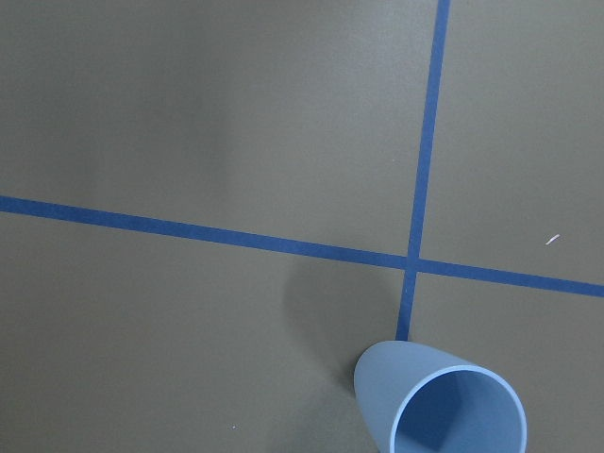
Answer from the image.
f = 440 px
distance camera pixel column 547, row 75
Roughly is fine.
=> 0.36 m
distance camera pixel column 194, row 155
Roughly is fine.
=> 0.31 m
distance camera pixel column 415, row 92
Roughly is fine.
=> 0.34 m
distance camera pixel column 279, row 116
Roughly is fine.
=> 0.32 m
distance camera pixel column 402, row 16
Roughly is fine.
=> 0.34 m
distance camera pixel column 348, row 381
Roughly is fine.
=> 0.33 m
